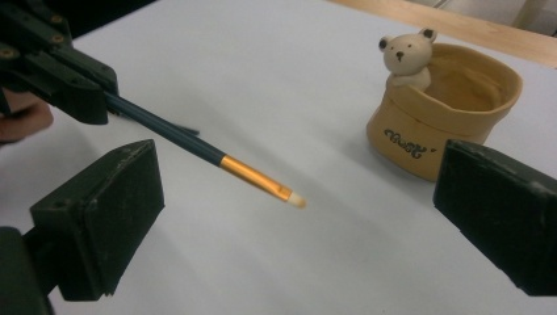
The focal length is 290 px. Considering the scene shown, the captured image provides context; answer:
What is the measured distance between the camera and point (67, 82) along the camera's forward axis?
133 millimetres

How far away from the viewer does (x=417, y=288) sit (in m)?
0.181

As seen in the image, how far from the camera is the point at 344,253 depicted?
0.653ft

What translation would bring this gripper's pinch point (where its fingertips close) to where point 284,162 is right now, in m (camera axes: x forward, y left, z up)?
(0.141, 0.003, 0.002)

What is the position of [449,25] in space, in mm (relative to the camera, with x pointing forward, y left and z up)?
(390, -237, 182)

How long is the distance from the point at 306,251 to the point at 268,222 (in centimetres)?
3.6

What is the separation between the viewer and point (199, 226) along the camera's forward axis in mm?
223

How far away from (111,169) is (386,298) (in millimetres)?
179

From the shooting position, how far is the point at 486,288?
0.177 metres

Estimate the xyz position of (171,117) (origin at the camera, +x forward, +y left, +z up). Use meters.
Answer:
(0.303, 0.113, 0.042)

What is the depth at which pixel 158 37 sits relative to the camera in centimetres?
40.7

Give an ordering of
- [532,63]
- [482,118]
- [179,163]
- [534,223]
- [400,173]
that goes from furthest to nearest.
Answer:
1. [532,63]
2. [179,163]
3. [400,173]
4. [482,118]
5. [534,223]

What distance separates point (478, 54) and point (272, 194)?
0.181 m

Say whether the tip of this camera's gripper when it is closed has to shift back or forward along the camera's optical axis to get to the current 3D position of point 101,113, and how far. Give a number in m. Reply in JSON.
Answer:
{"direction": "forward", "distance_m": 0.031}

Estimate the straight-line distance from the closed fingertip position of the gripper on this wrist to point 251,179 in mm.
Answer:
27

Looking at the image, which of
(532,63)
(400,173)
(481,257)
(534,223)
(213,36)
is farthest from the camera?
(213,36)

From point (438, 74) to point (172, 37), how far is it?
0.346m

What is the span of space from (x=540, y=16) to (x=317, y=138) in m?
1.792

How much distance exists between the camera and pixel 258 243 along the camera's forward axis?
0.210 meters

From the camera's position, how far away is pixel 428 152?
201 millimetres

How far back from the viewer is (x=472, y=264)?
0.611ft

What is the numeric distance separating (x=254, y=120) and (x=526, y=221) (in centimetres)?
24.6

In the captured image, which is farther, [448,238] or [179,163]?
[179,163]

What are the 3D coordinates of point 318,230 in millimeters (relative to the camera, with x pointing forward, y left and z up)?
(211, -30, -54)

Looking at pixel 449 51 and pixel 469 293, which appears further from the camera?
pixel 449 51

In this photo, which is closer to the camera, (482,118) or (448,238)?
(482,118)

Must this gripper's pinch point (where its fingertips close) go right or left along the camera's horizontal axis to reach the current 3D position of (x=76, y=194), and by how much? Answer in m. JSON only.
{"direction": "left", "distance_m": 0.049}
